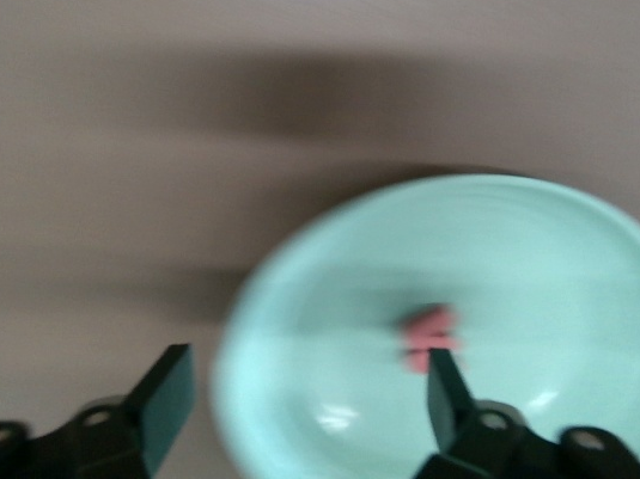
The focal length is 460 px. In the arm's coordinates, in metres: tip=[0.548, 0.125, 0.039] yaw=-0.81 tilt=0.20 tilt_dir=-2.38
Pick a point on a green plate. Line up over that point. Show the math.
Green plate: at (580, 252)
Where the gripper would land: (317, 305)
Gap right in the image ≈ 0.108 m
Gap up in the image ≈ 0.025 m
Image right, in the arm's axes = (cos(yaw), sin(yaw)) = (cos(-0.81), sin(-0.81)) = (0.689, -0.724)
Image up, in the arm's axes = (-sin(yaw), cos(yaw)) = (0.724, 0.689)
Move = gap right × image right + gap up × image up = 0.108 × (0.689, -0.724) + 0.025 × (0.724, 0.689) = (0.093, -0.061) m
Goal = tip + move = (0.548, 0.125) + (0.093, -0.061) = (0.641, 0.064) m
Length of the move = √(0.093² + (-0.061)²) = 0.111 m
Lined up before moving (within 0.02 m)? 0.111 ≥ 0.02, so no
